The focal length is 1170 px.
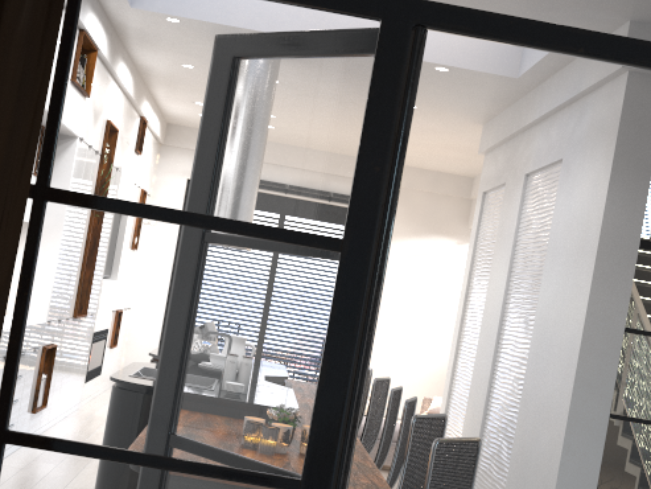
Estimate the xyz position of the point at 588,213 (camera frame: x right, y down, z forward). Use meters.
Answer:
(1.58, -0.18, 7.07)

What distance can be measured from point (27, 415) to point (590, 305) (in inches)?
189

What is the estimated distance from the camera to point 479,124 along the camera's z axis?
1108cm

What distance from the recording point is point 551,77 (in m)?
8.53

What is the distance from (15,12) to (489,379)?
24.0 feet

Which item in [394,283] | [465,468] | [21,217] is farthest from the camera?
[394,283]

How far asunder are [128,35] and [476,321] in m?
7.93

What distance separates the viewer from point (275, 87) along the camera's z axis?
2.47 metres

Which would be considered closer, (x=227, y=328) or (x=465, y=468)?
(x=227, y=328)

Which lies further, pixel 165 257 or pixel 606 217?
pixel 606 217

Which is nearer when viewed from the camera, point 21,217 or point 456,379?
point 21,217

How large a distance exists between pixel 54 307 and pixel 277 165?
1.81ft

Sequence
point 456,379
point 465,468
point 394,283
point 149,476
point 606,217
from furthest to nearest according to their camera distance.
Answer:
1. point 394,283
2. point 456,379
3. point 606,217
4. point 465,468
5. point 149,476

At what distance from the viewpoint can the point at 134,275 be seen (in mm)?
2443

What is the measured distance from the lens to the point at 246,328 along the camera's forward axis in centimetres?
245

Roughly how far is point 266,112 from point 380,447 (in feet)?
16.5

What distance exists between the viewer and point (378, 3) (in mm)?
2482

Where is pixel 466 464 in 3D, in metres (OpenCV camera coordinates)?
(0.61, 0.95, 5.02)

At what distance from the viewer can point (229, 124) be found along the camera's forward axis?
2465mm

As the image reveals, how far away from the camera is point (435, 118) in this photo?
1113 cm

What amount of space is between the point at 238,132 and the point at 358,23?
342mm

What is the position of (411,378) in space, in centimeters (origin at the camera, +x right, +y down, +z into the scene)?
(110, 173, 1504)

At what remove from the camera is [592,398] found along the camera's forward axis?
671 cm
